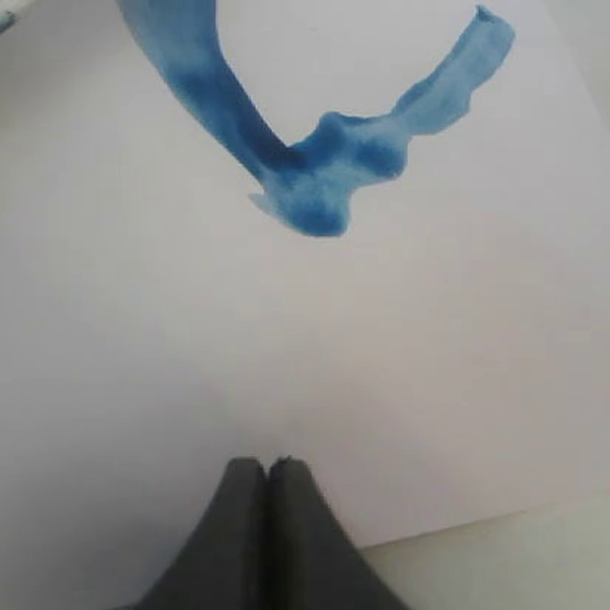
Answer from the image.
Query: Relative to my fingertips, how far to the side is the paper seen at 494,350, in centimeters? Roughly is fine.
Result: right by 5 centimetres
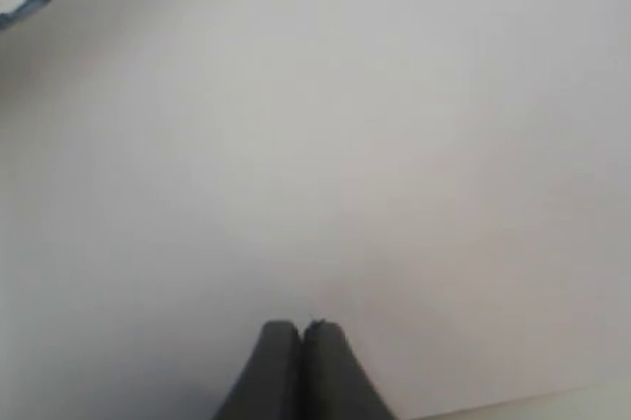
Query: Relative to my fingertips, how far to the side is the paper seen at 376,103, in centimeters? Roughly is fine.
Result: right by 2 centimetres
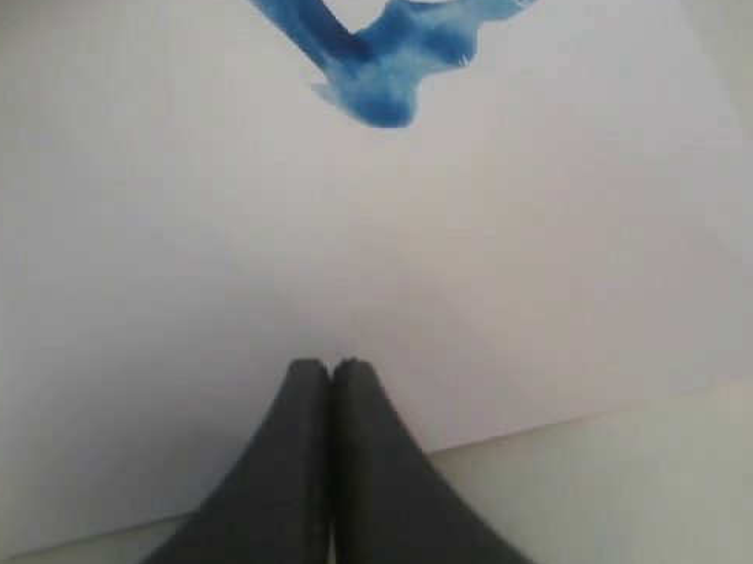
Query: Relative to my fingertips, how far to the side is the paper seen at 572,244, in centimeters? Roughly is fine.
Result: right by 6 centimetres
